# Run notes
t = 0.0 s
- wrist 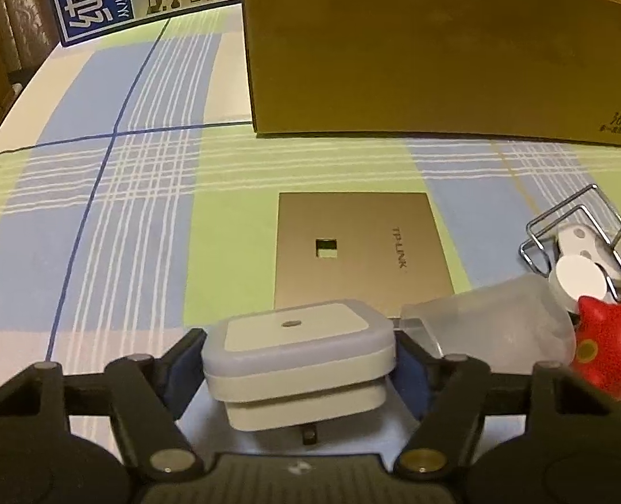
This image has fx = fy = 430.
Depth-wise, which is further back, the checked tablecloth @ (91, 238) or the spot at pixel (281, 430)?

the checked tablecloth @ (91, 238)

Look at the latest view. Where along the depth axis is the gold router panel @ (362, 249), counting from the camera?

~22.0 cm

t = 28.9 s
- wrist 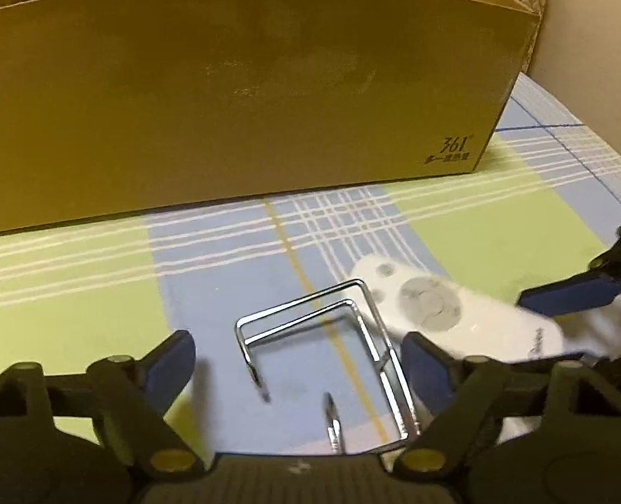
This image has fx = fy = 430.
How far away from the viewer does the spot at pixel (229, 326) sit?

~19.1 cm

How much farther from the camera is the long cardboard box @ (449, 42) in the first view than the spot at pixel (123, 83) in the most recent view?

7.3 cm

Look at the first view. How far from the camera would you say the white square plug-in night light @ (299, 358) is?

~11.9 cm

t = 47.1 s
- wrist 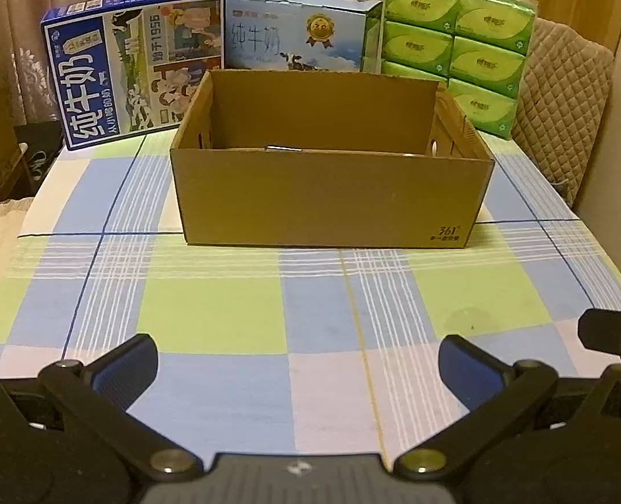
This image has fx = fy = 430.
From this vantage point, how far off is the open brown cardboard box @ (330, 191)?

~43.2 cm

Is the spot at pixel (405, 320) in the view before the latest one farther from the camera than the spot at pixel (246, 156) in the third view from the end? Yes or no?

no

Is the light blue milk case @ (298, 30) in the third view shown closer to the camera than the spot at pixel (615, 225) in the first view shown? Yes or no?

no

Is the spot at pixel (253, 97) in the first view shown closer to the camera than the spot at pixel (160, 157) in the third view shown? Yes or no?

yes

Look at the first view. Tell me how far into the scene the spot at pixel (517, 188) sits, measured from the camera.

~26.5 cm

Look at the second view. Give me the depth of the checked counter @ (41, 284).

~18.7 cm

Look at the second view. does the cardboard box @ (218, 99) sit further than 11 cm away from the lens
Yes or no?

yes

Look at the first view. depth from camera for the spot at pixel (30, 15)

~116.9 cm

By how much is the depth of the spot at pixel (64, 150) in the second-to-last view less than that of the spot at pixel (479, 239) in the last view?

34.3 cm

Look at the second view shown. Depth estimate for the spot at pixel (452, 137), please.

~25.7 cm

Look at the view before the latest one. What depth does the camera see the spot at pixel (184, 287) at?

~20.1 cm

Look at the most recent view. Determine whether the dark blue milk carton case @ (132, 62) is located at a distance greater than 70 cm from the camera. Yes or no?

no

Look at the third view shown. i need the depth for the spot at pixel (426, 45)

~67.3 cm

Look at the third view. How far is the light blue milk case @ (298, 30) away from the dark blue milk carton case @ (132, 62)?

~26.6 cm

